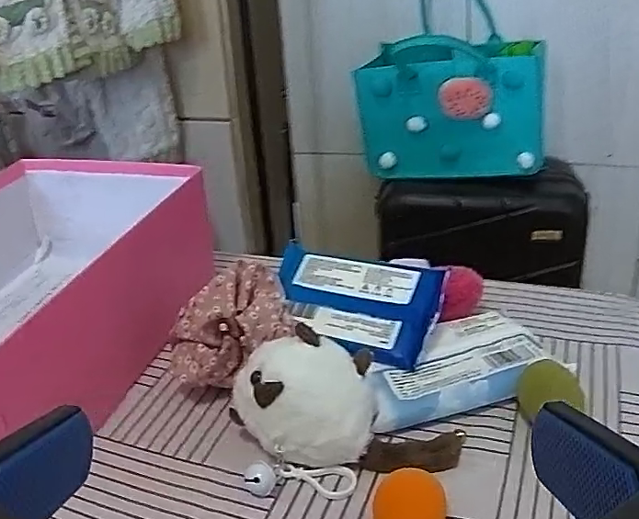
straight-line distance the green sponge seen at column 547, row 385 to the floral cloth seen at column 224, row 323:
21 cm
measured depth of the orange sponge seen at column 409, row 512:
33 cm
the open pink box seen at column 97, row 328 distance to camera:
43 cm
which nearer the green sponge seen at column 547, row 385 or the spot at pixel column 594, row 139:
the green sponge seen at column 547, row 385
